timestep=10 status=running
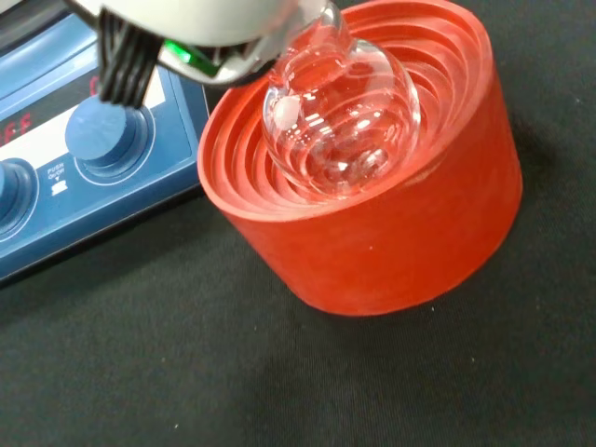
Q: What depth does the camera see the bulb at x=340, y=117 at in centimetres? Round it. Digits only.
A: 17
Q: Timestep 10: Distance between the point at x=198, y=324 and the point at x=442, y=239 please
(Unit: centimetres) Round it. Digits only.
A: 10
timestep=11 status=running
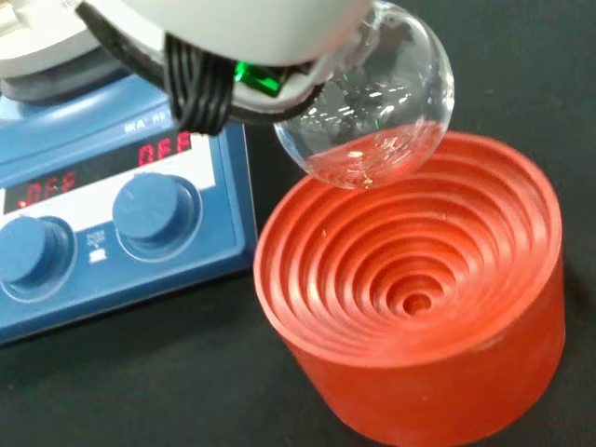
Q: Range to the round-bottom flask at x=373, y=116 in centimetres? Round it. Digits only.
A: 15
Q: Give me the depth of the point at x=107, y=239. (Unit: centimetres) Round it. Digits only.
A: 25
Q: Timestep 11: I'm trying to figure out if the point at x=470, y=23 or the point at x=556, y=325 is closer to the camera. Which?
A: point at x=556, y=325
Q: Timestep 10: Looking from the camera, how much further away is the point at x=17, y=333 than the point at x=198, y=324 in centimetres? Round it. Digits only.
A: 4
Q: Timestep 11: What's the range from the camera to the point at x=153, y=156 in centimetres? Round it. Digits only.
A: 27
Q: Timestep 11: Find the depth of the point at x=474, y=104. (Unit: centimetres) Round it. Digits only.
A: 29
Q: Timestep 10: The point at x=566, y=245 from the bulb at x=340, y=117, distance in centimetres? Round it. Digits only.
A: 7
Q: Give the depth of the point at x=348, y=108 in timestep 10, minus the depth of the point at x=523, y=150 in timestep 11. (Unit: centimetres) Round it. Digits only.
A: -9
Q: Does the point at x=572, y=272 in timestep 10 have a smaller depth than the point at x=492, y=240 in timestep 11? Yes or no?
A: yes
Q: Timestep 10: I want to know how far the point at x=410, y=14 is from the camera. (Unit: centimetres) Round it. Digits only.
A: 19
